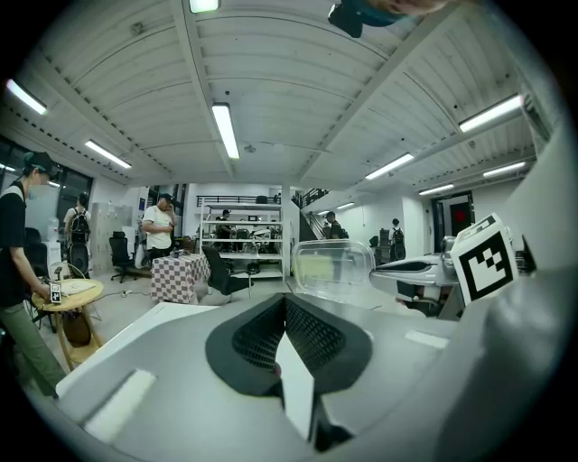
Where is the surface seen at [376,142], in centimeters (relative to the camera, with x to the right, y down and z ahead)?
(178.6, -176.9, 217.9)

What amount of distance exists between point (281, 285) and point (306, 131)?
3.212 metres

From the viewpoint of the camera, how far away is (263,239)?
319.7 cm

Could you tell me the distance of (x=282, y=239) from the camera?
3674mm

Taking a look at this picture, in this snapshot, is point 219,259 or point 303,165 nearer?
point 219,259

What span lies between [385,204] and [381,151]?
2.771 m

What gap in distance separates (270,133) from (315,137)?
2.773ft

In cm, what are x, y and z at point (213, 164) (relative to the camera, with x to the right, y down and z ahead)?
(-190.8, -170.0, 310.5)

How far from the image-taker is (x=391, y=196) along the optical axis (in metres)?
4.229

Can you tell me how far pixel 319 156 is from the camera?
8.708 feet

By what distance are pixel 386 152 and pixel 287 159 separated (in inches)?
91.48

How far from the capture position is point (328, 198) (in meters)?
5.424

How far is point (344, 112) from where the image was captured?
1600 millimetres

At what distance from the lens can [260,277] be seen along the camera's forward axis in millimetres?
3215

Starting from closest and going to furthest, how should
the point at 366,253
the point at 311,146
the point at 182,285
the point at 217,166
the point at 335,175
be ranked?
1. the point at 366,253
2. the point at 182,285
3. the point at 311,146
4. the point at 217,166
5. the point at 335,175

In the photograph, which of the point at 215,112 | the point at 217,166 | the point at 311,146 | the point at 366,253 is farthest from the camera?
the point at 217,166

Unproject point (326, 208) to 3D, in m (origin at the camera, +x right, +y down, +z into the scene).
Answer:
(1.628, -0.874, 5.495)

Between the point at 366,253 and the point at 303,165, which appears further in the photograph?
the point at 303,165

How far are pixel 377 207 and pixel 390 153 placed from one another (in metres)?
2.853

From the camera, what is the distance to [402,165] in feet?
9.165

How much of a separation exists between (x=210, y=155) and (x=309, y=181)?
2.869 metres

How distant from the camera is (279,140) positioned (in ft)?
7.783

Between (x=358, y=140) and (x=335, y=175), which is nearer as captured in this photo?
(x=358, y=140)
